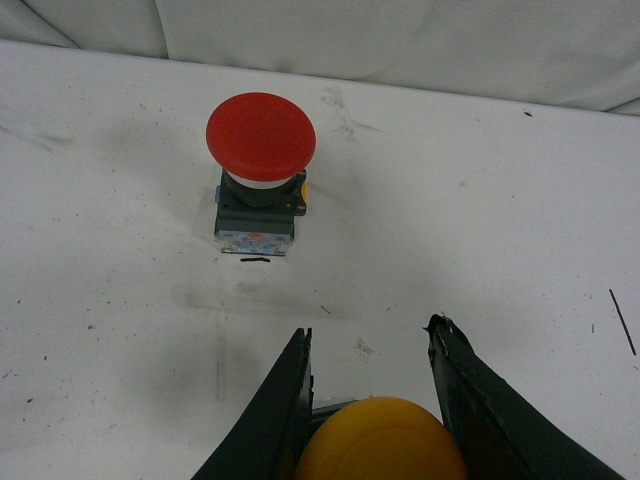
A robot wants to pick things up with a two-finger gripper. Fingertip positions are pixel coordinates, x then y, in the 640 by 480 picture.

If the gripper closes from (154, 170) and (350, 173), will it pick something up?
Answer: Yes

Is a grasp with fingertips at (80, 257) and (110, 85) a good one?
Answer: No

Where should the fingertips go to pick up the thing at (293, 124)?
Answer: [[181, 171], [329, 187]]

